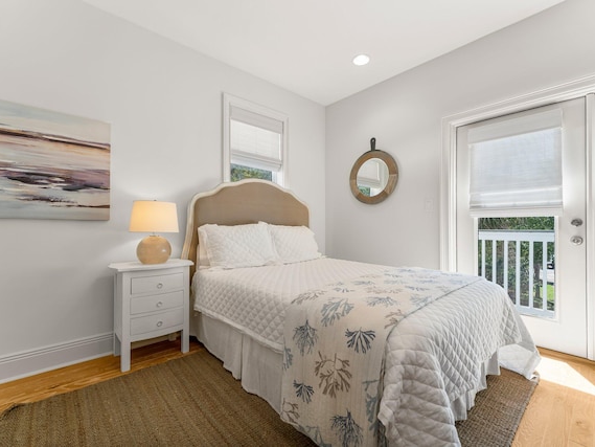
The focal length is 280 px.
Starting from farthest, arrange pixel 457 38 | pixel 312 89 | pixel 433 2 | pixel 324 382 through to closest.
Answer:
pixel 312 89 → pixel 457 38 → pixel 433 2 → pixel 324 382

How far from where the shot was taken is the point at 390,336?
3.27 feet

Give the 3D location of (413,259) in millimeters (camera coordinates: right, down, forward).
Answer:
(1179, 362, 2862)

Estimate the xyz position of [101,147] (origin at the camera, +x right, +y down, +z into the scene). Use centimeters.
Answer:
(-144, -56, 210)

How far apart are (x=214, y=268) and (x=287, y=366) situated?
115cm

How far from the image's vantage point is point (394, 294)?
4.36 ft

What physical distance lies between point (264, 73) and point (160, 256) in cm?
215

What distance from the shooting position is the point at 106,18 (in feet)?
7.06

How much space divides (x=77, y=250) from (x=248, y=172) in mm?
1715

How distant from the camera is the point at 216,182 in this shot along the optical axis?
277 cm

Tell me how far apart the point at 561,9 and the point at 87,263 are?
12.8ft

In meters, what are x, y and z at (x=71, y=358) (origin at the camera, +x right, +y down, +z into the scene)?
(-1.58, 0.94, 1.99)

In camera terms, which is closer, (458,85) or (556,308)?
(556,308)

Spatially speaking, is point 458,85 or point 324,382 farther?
point 458,85

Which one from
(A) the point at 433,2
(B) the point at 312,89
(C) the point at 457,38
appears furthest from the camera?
(B) the point at 312,89

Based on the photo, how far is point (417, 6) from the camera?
6.88ft

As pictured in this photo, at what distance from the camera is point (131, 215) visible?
223 centimetres

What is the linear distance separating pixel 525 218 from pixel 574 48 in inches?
48.7

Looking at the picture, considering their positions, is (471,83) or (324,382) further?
(471,83)

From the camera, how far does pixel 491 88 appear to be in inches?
93.5

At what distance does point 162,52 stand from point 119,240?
162cm

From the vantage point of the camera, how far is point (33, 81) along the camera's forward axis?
1.88 meters

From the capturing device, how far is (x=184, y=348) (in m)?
2.15
